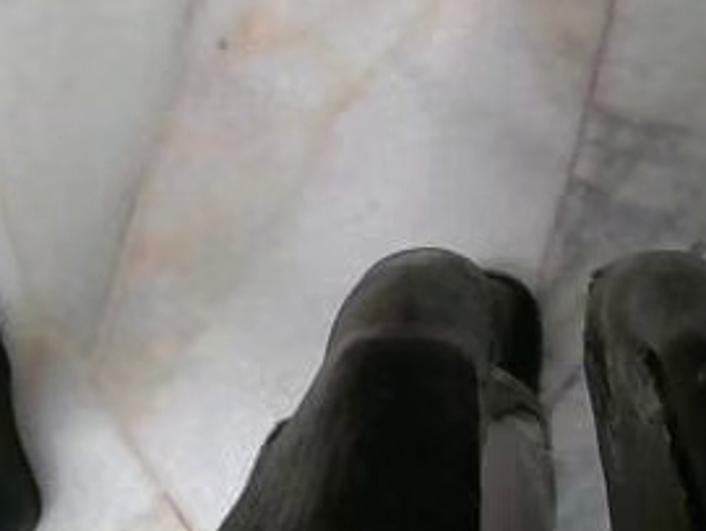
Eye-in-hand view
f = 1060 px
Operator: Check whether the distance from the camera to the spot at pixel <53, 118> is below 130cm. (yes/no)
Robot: yes
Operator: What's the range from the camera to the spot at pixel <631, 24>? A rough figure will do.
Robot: 61cm
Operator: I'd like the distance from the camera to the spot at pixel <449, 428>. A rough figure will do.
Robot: 7cm
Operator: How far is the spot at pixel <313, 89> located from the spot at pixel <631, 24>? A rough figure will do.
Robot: 19cm
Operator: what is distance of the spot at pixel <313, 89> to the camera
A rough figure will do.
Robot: 64cm
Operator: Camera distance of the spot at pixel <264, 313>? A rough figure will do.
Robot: 66cm
